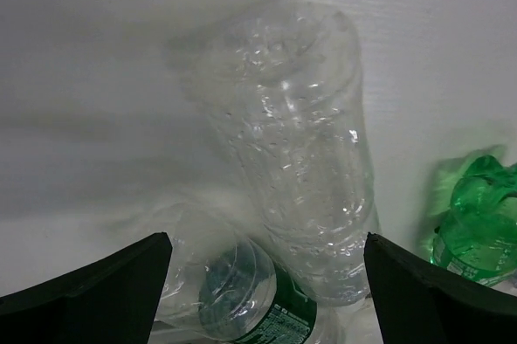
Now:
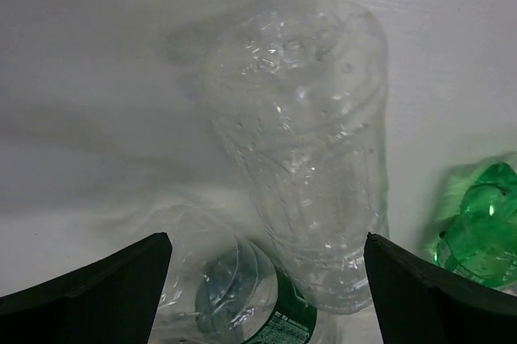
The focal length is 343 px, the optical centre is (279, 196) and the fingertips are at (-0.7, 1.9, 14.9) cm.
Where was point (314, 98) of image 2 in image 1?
[294, 86]
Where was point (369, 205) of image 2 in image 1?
[354, 190]
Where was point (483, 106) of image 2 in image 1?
[463, 101]
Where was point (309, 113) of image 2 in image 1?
[289, 99]
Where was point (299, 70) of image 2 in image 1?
[281, 65]
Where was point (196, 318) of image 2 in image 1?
[198, 307]
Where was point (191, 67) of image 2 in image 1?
[188, 72]
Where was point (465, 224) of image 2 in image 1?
[457, 217]
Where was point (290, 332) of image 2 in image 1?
[290, 325]
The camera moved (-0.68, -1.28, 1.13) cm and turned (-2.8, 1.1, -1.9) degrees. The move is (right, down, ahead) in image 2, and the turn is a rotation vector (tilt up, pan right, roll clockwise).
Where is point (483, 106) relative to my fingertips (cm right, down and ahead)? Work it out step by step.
Same point in image 1: (463, 101)
Lens distortion: small
With the camera's turn undone = (463, 101) rotated by (2.8, -1.1, 1.9) degrees = (460, 90)
Disparity in x = 460 - 483 = -23 px
Pixels from centre = 460 - 279 = 181 px
Depth = (focal length * move right - pixels from centre * move ahead) / disparity = (343 * (-0.68) - 181 * 1.13) / (-23) = (-233.24 - 204.53) / (-23) = -437.77 / (-23) = 19.0 cm
Right of the camera = (x - centre x) * depth / focal length = (483 - 279) * 19.0 / 343 = 11.3 cm
Down from the camera = (y - centre y) * depth / focal length = (106 - 196) * 19.0 / 343 = -5.0 cm
Offset = (right, down, depth) - fingertips = (11.3, -5.0, 19.0) - (-0.7, 1.9, 14.9) = (12.0, -6.9, 4.1) cm
Between the fingers? no
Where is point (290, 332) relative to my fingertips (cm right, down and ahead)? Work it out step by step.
Same point in image 1: (290, 325)
Lens distortion: small
With the camera's turn undone = (290, 325) rotated by (2.8, -1.1, 1.9) degrees = (279, 306)
Disparity in y = 306 - 332 = -26 px
Pixels from centre = 306 - 196 = 110 px
Depth = (focal length * move down - pixels from centre * move ahead) / disparity = (343 * (-1.28) - 110 * 1.13) / (-26) = (-439.04 - 124.3) / (-26) = -563.34 / (-26) = 21.7 cm
Right of the camera = (x - centre x) * depth / focal length = (290 - 279) * 21.7 / 343 = 0.7 cm
Down from the camera = (y - centre y) * depth / focal length = (332 - 196) * 21.7 / 343 = 8.6 cm
Offset = (right, down, depth) - fingertips = (0.7, 8.6, 21.7) - (-0.7, 1.9, 14.9) = (1.4, 6.7, 6.8) cm
Between the fingers? no
